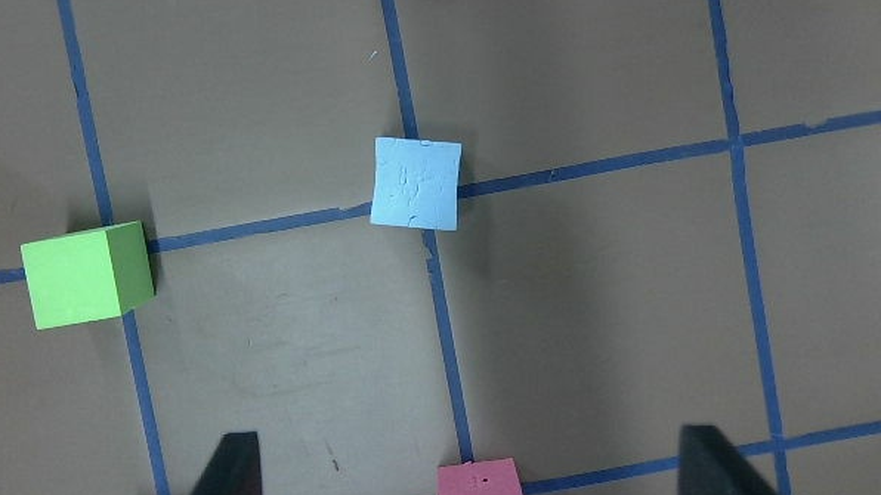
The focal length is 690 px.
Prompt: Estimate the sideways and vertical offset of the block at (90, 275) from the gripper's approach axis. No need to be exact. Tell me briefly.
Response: Move 24 cm left and 3 cm down.

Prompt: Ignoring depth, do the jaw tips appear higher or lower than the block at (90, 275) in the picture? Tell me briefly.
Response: In the picture, the jaw tips appear lower than the block at (90, 275).

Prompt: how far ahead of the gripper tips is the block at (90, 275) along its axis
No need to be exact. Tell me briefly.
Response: Still 31 cm.

